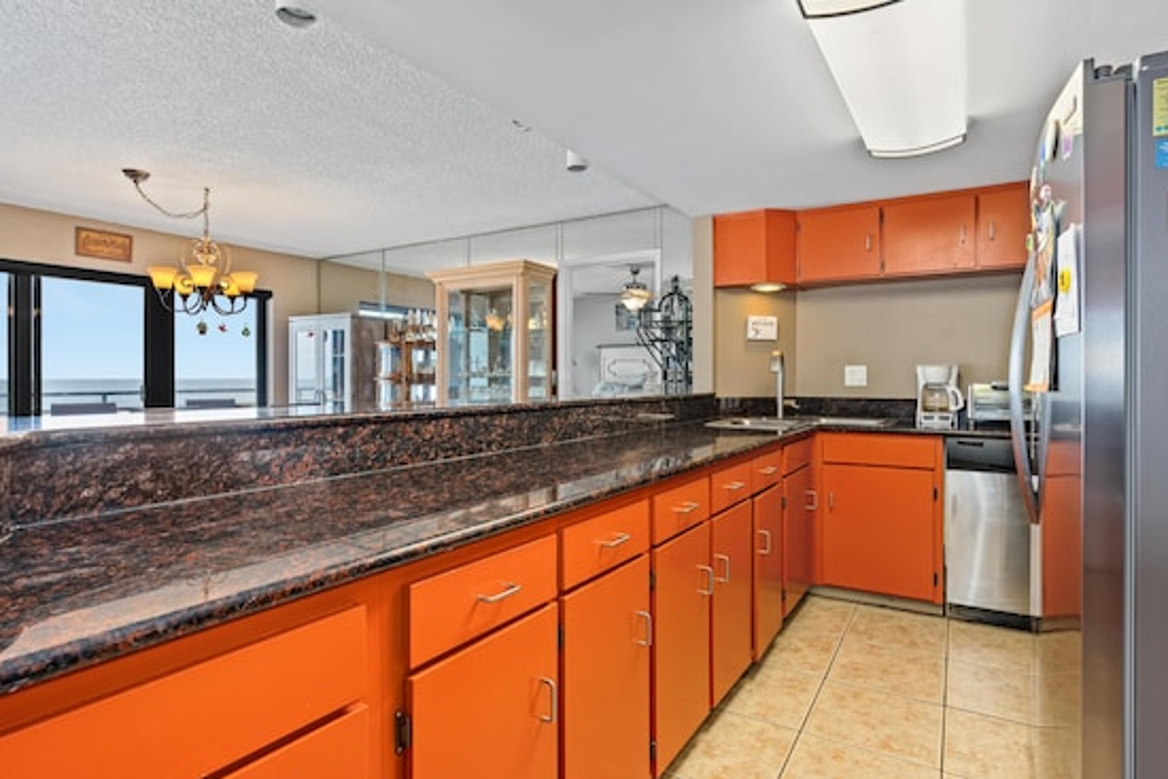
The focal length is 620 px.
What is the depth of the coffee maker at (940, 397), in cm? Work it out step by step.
Edges: (940, 364), (940, 430)
Physical span ~ 36.0 cm
Span in the image = 430 - 364 = 66 px
Distance = focal length * physical span / span in the image = 620 * 36.0 / 66 = 338.2 cm
